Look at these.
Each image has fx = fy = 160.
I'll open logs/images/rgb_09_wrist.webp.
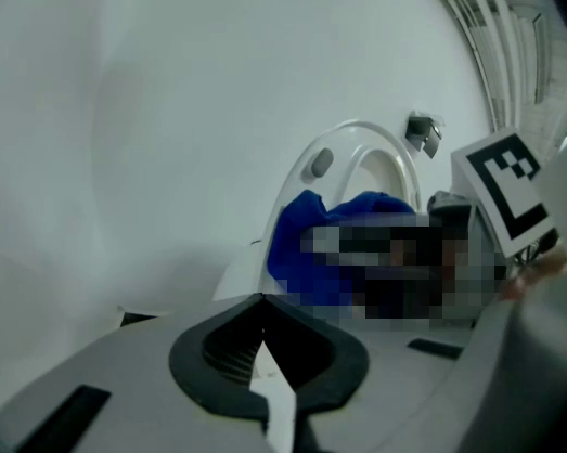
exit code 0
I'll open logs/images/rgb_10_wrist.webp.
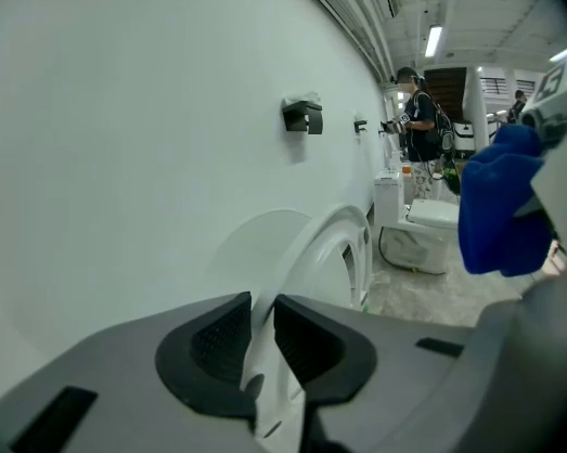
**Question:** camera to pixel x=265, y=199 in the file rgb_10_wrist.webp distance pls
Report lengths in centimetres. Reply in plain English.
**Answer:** It's about 57.6 centimeters away.

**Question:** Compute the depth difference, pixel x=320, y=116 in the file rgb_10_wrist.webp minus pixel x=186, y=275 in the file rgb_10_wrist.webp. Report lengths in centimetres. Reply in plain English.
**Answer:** 24.7 centimeters behind.

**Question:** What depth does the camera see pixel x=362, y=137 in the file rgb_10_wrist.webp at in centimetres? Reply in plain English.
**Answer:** Estimated at 155.1 centimeters.

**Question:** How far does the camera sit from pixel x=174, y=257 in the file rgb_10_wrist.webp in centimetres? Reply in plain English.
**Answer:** Around 36.0 centimeters.

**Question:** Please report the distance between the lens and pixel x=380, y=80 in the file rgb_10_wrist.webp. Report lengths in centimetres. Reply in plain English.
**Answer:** About 323.3 centimeters.

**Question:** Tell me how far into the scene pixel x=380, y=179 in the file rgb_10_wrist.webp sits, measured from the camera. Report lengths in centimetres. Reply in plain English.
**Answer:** The depth is 95.2 centimeters.

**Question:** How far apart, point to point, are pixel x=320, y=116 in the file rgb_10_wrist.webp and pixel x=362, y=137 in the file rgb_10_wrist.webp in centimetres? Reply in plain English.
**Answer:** Close to 122.9 centimeters.

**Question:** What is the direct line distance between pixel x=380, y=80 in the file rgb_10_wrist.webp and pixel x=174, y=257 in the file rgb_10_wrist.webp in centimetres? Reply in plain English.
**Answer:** It's about 578.9 centimeters.

